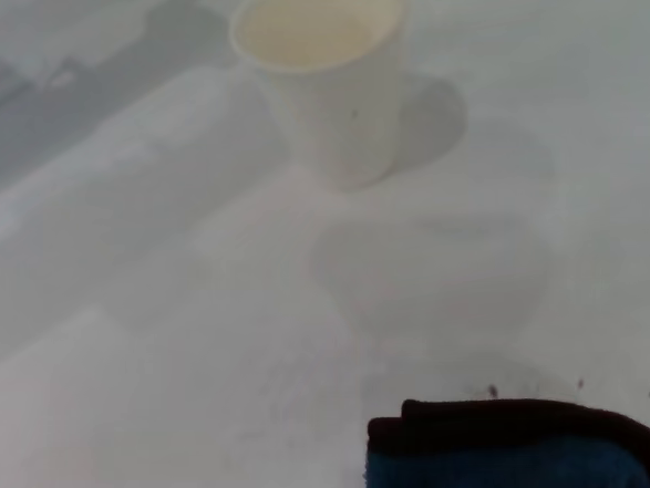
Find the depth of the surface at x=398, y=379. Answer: Roughly 0.251m
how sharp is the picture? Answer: it's rather soft and blurry, with little fine detail.
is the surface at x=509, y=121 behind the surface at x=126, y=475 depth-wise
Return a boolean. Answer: True
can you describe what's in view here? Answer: a plain white cup stands near the top of a pale, whitish surface, with soft shadows and reflections around it. at the bottom right there's a folded blue cloth with a dark edge, and a few small dark specks lie near it.
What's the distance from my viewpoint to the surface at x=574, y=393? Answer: Roughly 0.236m
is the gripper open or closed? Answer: can't tell, since no gripper fingers are clearly visible in the photo.
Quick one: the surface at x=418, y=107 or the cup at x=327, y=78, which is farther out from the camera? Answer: The surface at x=418, y=107
